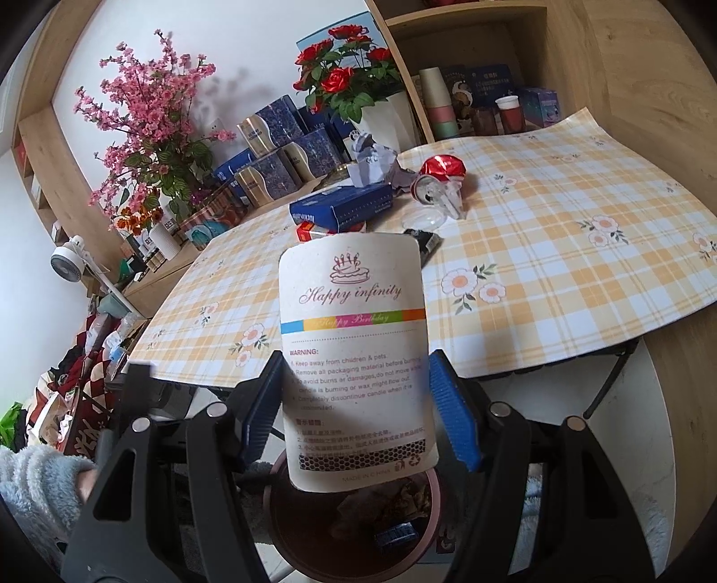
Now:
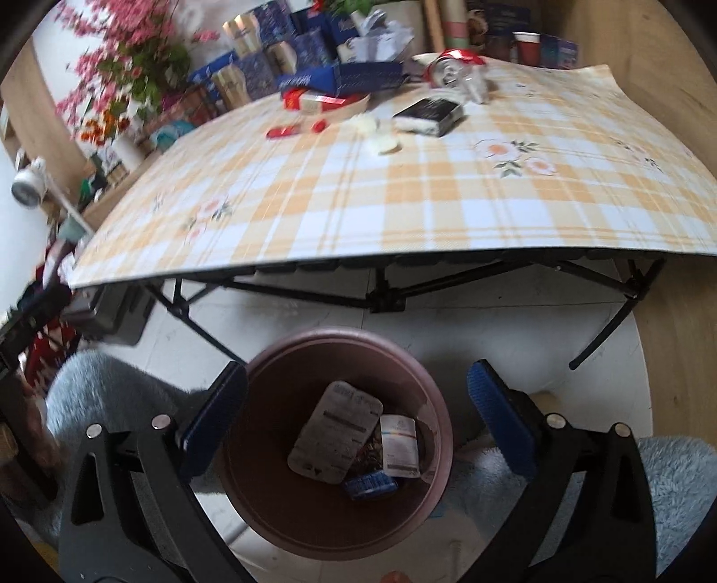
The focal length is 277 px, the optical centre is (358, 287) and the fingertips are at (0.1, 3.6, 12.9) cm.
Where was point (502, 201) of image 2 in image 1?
[450, 339]
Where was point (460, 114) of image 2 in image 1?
[435, 243]
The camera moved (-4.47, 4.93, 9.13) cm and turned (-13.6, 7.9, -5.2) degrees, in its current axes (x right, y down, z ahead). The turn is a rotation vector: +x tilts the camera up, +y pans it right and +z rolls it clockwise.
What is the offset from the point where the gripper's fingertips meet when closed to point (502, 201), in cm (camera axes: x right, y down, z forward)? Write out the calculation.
Same point in image 1: (450, 339)
Lens distortion: too large to triangulate
Depth by eye ≈ 15.1 cm
Right of the camera ≈ 9.0 cm
Down from the camera ≈ -5.4 cm
From the fingertips = (right, down, depth) - fingertips = (9.0, -5.4, 15.1) - (0.1, 3.6, 12.9) = (8.9, -9.0, 2.2) cm
Between the fingers? no
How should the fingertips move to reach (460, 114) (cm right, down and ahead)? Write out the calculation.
Same point in image 1: (435, 243)
Lens distortion: too large to triangulate
Depth by eye ≈ 22.2 cm
Right of the camera ≈ 10.1 cm
Down from the camera ≈ -17.3 cm
From the fingertips = (right, down, depth) - fingertips = (10.1, -17.3, 22.2) - (0.1, 3.6, 12.9) = (10.0, -20.9, 9.3) cm
Between the fingers? no
